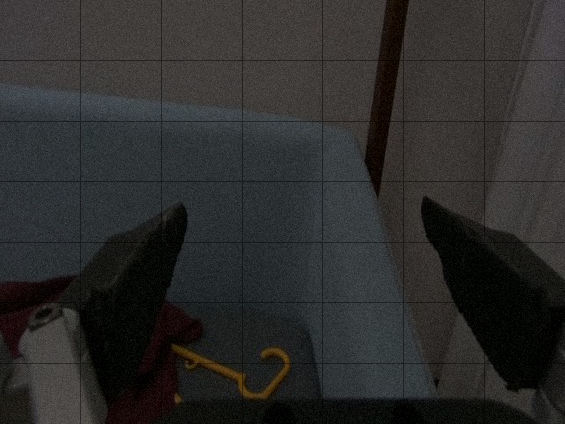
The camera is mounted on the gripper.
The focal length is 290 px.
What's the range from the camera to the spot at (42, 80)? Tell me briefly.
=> Approximately 78.5 centimeters.
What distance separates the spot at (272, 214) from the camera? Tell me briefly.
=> 72.2 centimeters from the camera.
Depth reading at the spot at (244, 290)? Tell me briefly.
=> 75.9 centimeters or so.
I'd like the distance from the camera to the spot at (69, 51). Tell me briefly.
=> Looks like 76.8 centimeters.
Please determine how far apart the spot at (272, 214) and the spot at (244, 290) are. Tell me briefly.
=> I'd say 17.0 centimeters.
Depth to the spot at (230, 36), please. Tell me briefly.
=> Looks like 76.3 centimeters.
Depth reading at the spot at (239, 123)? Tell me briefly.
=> Depth: 70.8 centimeters.
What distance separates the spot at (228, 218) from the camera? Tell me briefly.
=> It's about 72.3 centimeters away.
